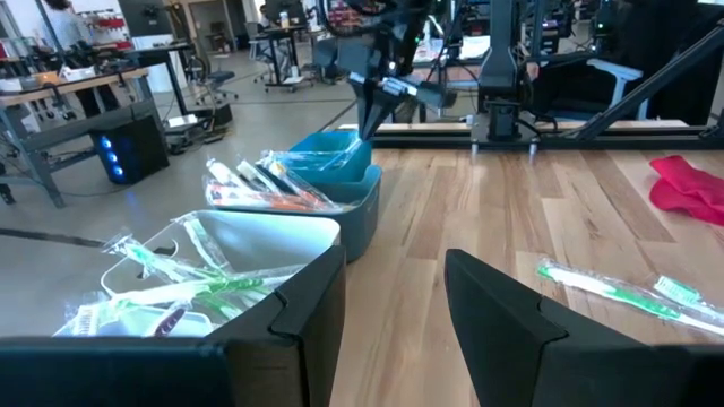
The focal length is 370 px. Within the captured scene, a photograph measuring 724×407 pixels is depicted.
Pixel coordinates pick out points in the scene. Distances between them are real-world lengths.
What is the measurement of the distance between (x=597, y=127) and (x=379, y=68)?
1.563 feet

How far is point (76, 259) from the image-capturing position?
7.017 ft

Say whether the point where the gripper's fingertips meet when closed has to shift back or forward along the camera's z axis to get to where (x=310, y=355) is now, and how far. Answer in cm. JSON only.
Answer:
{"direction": "back", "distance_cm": 4.7}

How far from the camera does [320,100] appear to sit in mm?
4922

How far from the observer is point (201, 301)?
12.65 inches

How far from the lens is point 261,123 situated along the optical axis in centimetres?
423.9

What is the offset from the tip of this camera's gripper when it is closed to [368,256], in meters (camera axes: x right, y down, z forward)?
(-0.005, 0.042, 0.343)

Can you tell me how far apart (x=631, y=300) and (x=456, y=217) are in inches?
8.74

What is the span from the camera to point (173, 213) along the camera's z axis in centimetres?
255.4

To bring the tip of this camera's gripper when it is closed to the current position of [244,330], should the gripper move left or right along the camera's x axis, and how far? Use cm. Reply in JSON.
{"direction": "left", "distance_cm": 3.0}

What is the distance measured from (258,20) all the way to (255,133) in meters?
2.091

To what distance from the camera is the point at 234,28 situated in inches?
196.32

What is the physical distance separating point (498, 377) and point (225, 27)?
18.773 feet

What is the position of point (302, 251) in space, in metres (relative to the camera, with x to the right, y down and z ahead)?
(-0.068, 0.049, 0.403)

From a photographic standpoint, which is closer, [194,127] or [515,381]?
[515,381]

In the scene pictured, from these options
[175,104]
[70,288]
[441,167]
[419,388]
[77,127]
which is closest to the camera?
[419,388]

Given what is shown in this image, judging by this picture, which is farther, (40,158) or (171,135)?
(171,135)

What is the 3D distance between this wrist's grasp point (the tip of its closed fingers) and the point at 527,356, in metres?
0.051

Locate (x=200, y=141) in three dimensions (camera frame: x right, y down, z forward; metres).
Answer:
(-1.766, -0.701, 3.942)

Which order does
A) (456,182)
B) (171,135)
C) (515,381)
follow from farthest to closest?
(171,135)
(456,182)
(515,381)

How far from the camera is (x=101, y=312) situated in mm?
292

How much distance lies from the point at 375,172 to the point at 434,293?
0.187 meters

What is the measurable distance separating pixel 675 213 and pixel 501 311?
0.547 meters

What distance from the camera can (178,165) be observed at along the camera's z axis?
340.8cm

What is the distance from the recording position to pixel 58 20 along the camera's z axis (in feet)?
10.653

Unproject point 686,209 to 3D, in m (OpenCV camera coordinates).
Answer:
(0.418, 0.004, 0.470)

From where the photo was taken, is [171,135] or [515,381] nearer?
[515,381]
